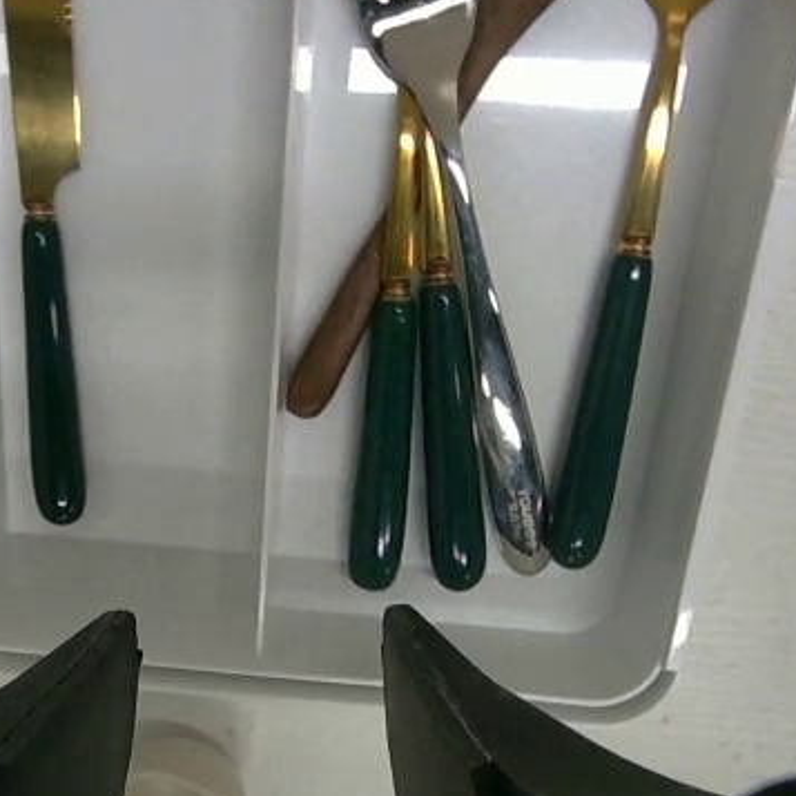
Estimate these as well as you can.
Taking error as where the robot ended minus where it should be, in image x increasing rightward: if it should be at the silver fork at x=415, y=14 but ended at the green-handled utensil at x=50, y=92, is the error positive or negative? negative
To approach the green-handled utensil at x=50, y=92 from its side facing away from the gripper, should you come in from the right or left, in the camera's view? left
